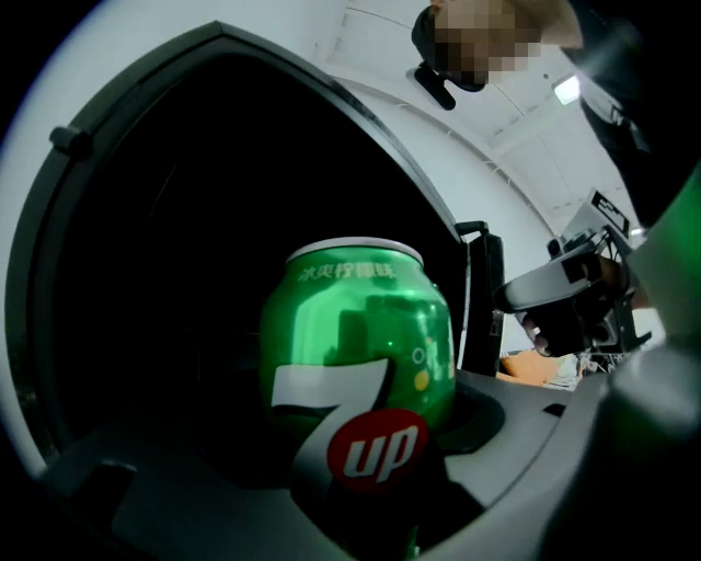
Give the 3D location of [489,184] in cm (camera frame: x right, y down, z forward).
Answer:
(152.2, -106.9, 136.8)

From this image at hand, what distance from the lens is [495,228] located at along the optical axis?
1346mm

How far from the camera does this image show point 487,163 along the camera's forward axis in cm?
137.8

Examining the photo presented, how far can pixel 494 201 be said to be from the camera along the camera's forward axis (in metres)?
1.375

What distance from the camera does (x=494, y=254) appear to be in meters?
0.207

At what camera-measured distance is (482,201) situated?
130.7 centimetres

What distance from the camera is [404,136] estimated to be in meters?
1.083

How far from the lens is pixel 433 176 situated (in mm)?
1133

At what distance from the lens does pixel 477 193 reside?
4.230 feet

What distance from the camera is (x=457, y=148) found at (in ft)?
4.130
